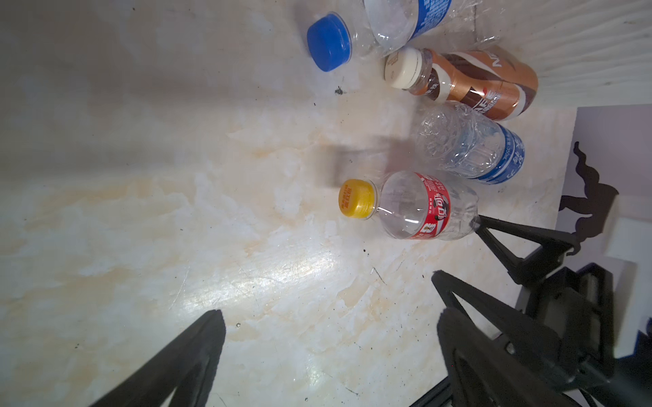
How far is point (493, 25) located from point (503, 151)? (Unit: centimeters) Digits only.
13.9
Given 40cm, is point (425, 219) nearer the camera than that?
yes
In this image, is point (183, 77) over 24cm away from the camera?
no
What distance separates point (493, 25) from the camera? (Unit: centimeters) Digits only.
25.5
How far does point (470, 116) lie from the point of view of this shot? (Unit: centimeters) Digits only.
21.4
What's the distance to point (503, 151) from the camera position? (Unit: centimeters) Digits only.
23.3
